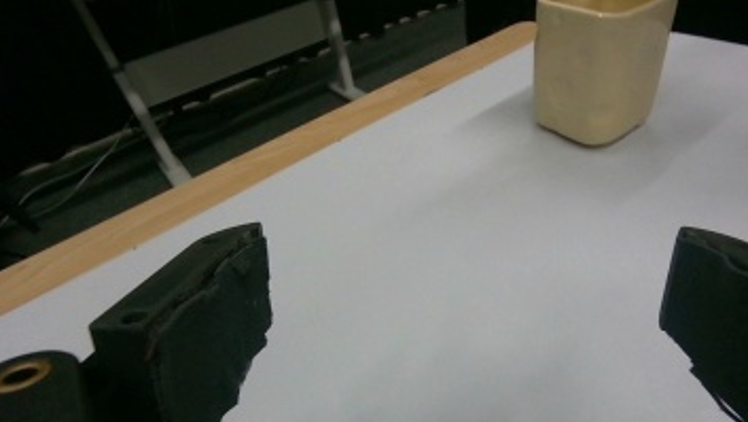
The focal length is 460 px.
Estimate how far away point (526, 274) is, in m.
0.298
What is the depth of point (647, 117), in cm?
41.7
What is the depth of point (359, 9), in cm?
228.8
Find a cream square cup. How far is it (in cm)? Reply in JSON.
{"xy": [602, 15], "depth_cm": 31.8}
